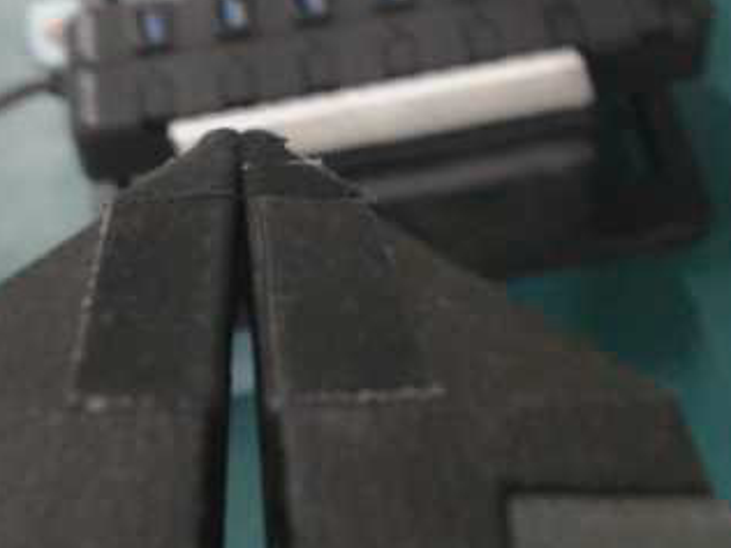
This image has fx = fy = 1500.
(1) Please tell me the depth of pixel [389, 3] as seen from the camera.
Solution: Around 0.380 m
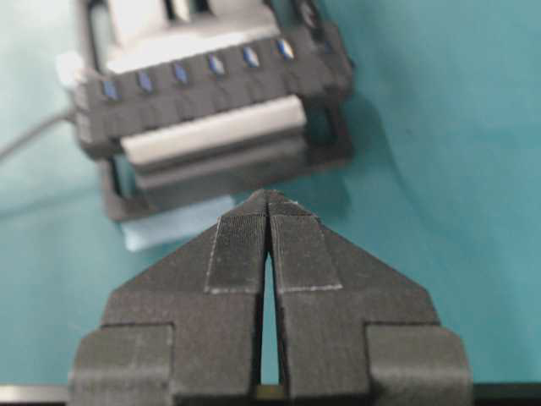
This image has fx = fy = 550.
(2) Please tell me the depth of pixel [217, 52] as seen from the camera.
Solution: Around 0.321 m
